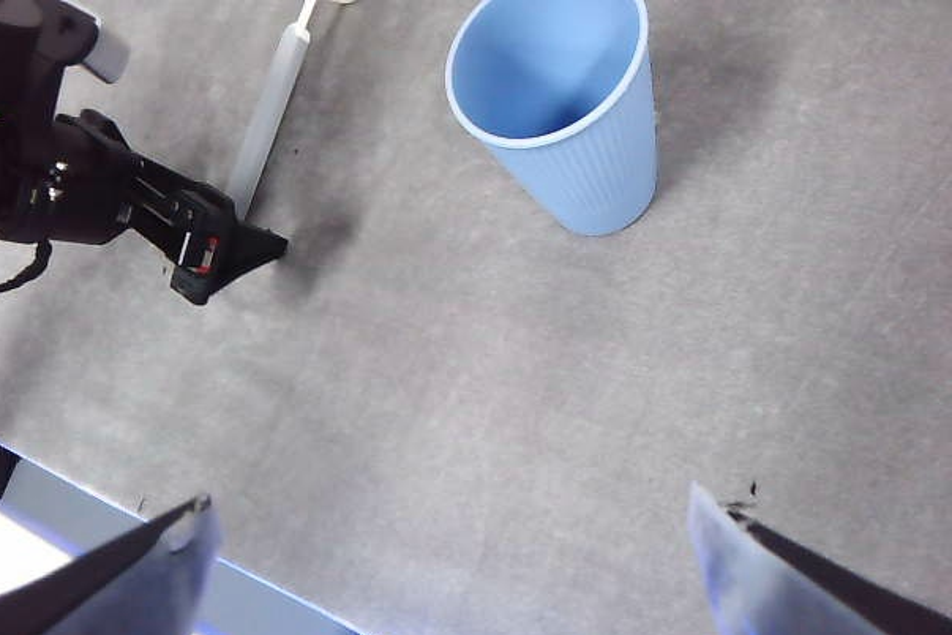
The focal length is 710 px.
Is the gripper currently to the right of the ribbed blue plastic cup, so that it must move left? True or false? false
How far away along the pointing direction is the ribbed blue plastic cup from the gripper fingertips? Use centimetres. Roughly 25.4 centimetres ahead of the tips.
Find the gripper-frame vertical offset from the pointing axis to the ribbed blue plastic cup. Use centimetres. You need 8.3 centimetres up.
